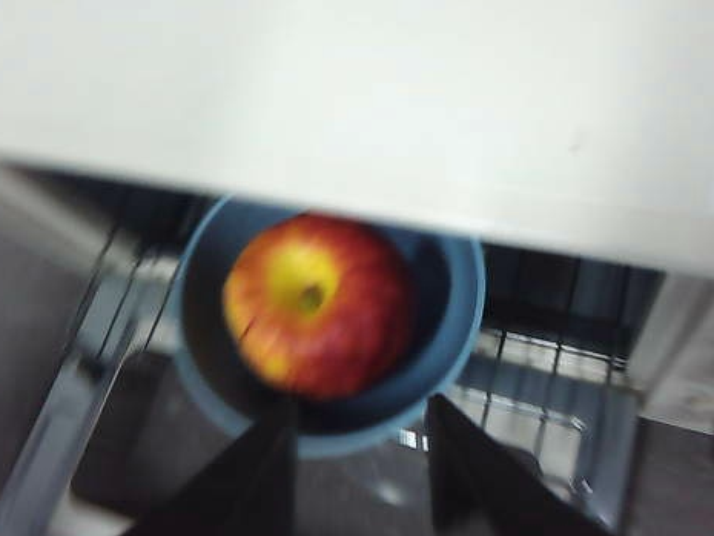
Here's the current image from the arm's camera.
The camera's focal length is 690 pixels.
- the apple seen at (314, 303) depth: 247 mm
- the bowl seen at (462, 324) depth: 244 mm
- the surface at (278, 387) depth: 264 mm
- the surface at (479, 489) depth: 88 mm
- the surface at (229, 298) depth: 257 mm
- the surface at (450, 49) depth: 190 mm
